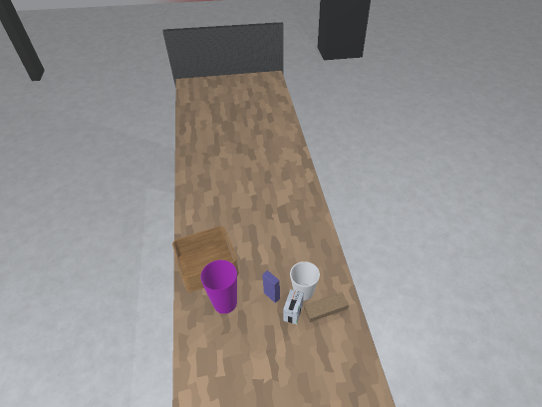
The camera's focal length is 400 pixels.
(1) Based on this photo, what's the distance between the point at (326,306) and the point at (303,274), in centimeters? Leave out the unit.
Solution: 11.3
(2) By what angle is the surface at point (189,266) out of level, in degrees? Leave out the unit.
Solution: 0
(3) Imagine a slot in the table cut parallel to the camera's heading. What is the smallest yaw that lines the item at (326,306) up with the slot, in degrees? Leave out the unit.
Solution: 73
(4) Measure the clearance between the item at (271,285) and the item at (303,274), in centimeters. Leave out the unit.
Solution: 3.2
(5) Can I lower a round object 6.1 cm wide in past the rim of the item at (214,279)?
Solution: Yes.
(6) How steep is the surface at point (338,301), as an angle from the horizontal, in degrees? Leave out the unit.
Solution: 1
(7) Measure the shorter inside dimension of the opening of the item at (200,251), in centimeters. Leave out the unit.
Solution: 13.6
